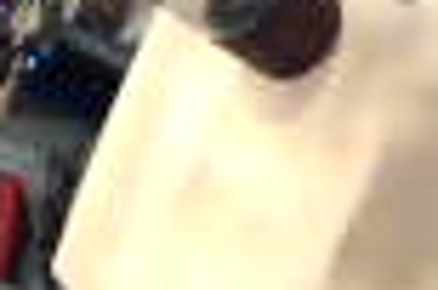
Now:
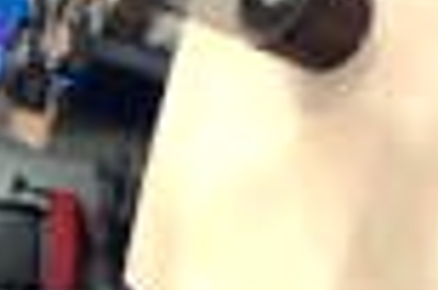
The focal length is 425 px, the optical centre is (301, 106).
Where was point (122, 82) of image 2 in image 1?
[86, 71]
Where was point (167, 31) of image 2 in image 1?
[136, 29]
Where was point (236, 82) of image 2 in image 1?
[192, 83]
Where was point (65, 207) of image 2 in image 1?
[6, 190]
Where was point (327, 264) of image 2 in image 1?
[255, 280]
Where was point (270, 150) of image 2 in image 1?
[215, 155]
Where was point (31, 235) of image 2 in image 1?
out of view
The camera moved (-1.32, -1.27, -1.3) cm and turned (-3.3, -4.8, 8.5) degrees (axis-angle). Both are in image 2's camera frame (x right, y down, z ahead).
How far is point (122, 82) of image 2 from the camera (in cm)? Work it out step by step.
In image 1: (86, 71)
Lens distortion: too large to triangulate
Depth ≈ 231.0 cm
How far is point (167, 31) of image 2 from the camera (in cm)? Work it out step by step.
In image 1: (136, 29)
Lens distortion: too large to triangulate
Depth ≈ 227.0 cm
